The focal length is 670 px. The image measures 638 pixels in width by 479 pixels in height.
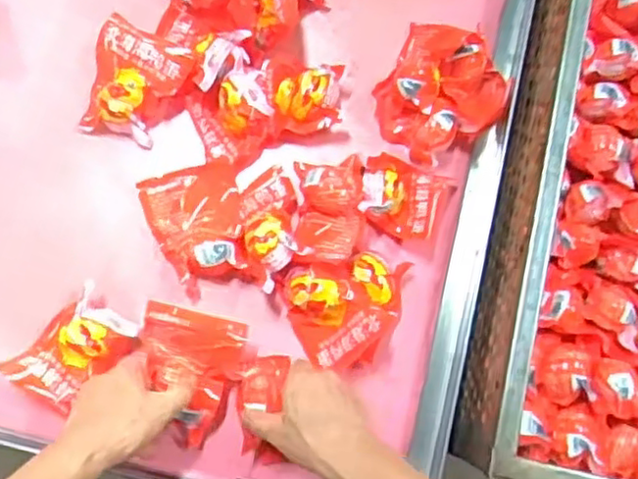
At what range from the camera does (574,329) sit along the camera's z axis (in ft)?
2.174

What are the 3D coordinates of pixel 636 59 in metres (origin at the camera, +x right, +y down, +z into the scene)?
(0.323, -0.183, 0.686)

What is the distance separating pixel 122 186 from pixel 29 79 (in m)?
0.152

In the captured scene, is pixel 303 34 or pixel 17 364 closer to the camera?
pixel 17 364

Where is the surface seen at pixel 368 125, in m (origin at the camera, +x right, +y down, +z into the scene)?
(0.052, -0.121, 0.713)

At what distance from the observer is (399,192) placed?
654 millimetres

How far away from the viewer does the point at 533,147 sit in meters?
0.649

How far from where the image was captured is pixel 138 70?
676 mm

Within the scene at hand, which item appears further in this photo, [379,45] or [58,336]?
[379,45]

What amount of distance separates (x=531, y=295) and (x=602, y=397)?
0.140 m

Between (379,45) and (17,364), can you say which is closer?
(17,364)

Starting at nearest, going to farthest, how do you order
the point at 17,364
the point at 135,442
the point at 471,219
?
the point at 135,442 → the point at 17,364 → the point at 471,219

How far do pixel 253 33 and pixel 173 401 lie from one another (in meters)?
0.367

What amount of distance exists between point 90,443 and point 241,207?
10.50 inches

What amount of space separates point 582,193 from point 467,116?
5.39 inches

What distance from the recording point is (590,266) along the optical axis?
0.681 metres

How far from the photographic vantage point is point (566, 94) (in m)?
0.613

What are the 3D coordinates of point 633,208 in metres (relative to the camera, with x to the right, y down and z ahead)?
(0.313, -0.031, 0.671)

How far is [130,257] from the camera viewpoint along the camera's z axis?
0.685 meters

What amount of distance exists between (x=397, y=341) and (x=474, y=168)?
201 mm

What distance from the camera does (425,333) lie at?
26.30 inches

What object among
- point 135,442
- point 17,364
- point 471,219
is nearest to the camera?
point 135,442

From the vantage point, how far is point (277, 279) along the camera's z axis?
2.170 ft
